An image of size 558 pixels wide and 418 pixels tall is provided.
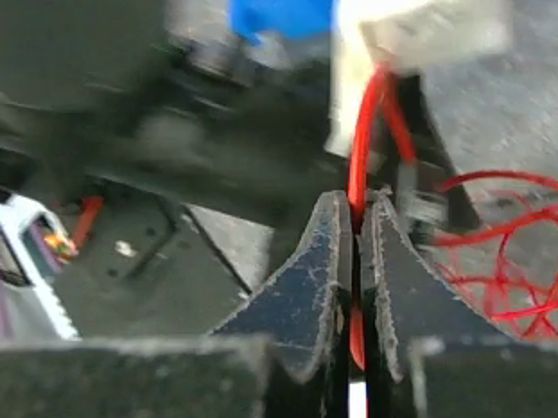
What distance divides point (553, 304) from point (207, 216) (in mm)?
243

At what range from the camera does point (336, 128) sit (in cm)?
23.3

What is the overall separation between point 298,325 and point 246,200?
0.160 m

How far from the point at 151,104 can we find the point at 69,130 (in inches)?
1.85

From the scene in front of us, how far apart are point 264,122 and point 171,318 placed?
287 millimetres

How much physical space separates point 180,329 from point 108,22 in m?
0.348

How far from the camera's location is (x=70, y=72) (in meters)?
0.161

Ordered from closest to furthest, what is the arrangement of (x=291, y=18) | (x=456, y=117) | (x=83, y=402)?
(x=83, y=402) → (x=456, y=117) → (x=291, y=18)

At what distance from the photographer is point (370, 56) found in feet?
0.650

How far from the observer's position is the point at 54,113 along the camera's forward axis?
6.42 inches

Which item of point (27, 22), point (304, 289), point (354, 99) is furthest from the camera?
point (354, 99)

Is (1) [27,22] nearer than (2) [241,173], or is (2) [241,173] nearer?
(1) [27,22]

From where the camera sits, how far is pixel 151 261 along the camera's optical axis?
1.684 feet

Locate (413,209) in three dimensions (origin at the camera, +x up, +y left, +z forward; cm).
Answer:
(0.0, -3.8, 19.8)

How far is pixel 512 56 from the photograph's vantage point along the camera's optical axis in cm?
42.3

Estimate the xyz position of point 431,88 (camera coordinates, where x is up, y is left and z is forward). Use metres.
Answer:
(0.078, -0.099, 0.445)

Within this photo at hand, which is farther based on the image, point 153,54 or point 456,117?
point 456,117

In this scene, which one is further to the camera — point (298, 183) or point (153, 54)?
point (298, 183)

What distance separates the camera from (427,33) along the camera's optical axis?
0.192 m

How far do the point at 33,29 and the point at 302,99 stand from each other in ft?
0.337

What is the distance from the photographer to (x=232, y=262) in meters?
0.485

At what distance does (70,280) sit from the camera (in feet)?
1.782

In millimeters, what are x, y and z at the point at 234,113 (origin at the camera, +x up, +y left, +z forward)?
(31, 14, 232)
